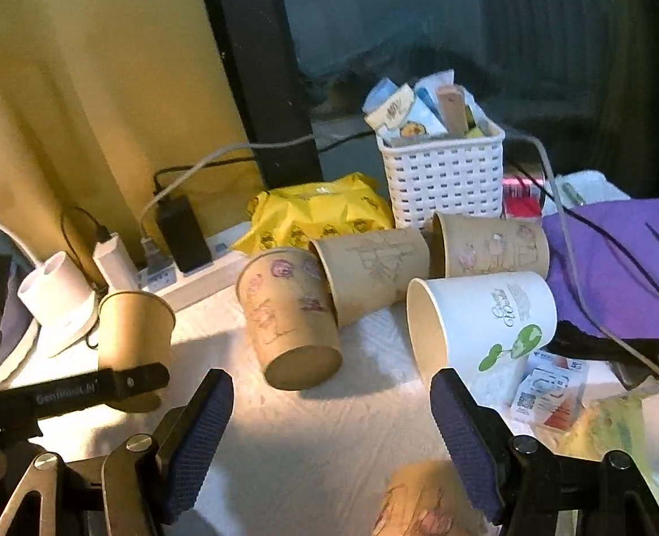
Query: Pixel (134, 265) and pixel (109, 90): which one is nearer to the camera?
Result: pixel (109, 90)
Query: Between pixel (334, 296) and pixel (215, 200), which is further from where the shot was taken?
Result: pixel (215, 200)
Query: Please compare pixel (431, 281) and pixel (87, 479) and say which is nearer to the camera.
Result: pixel (87, 479)
Query: Could you estimate how far pixel (422, 36) is from the camera?
Result: ~14.9 in
